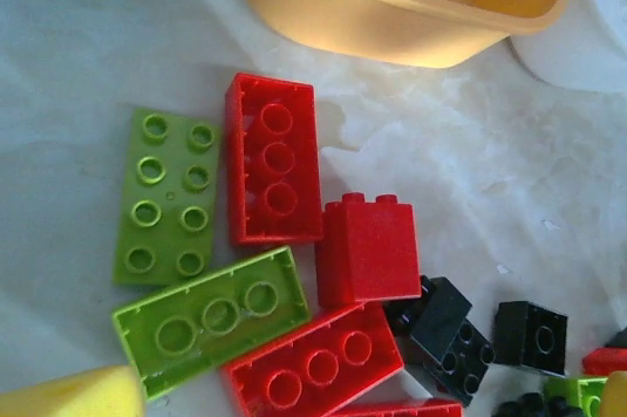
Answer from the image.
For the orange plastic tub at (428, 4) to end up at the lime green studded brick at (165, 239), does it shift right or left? left
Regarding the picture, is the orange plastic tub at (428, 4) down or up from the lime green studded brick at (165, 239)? up
